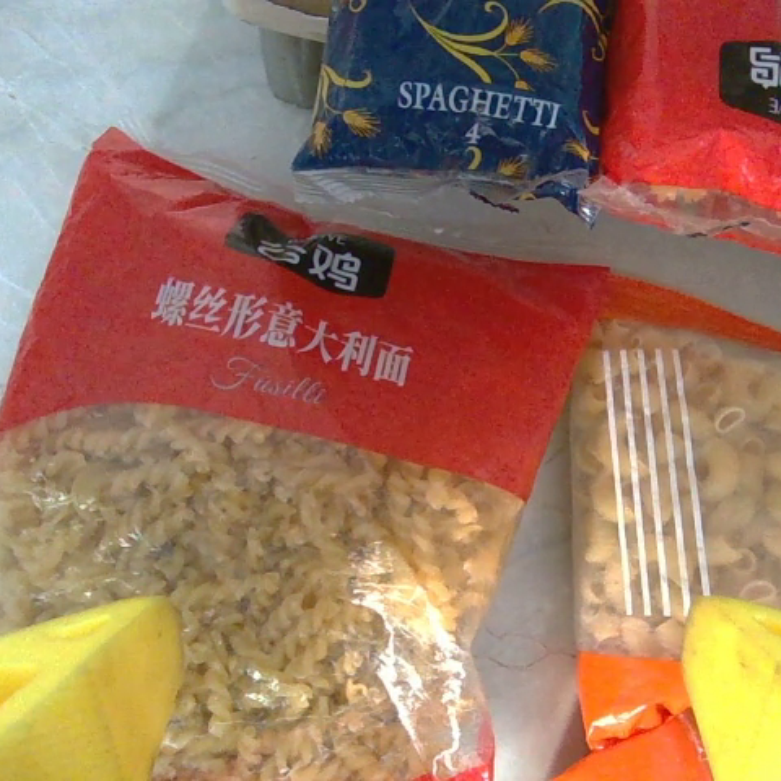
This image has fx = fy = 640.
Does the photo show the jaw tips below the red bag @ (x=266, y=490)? yes
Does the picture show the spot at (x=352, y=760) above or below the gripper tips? below
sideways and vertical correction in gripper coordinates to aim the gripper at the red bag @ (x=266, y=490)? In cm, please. left: 4.5 centimeters, then down: 2.9 centimeters
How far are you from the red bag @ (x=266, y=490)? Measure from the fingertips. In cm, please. 9.4 centimeters
